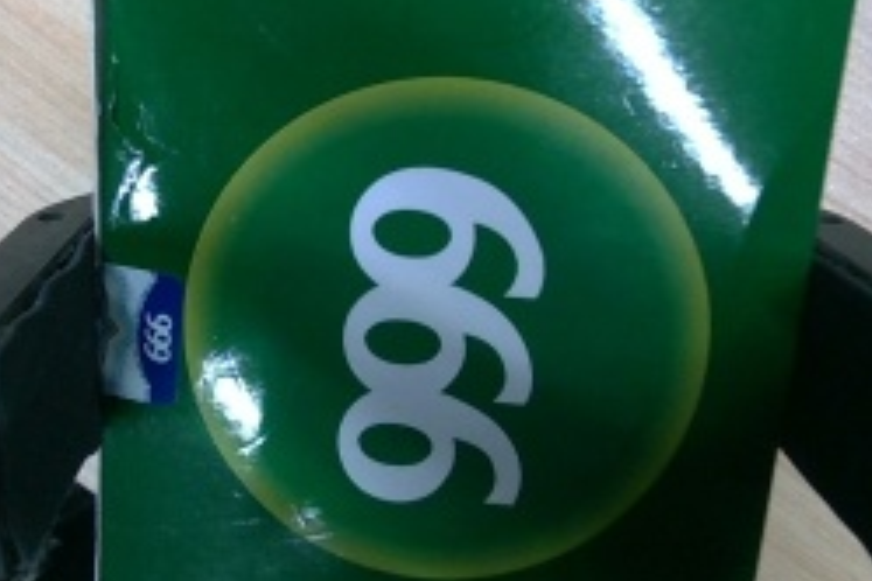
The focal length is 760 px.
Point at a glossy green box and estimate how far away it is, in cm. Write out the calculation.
Pixel: (467, 120)
Opposite edges: (103, 250), (810, 250)
Size in the image = 810 − 103 = 707 px
True size ≈ 7.1 cm
Distance from the camera = focal length × true size ÷ size in the image = 760 × 7.1 ÷ 707 = 7.6 cm
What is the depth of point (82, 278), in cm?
7.9
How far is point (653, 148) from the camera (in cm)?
7.3
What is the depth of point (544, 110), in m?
0.07
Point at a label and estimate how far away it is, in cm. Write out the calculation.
Pixel: (446, 288)
Opposite edges: (190, 327), (709, 327)
Size in the image = 709 − 190 = 519 px
True size ≈ 5.3 cm
Distance from the camera = focal length × true size ÷ size in the image = 760 × 5.3 ÷ 519 = 7.8 cm
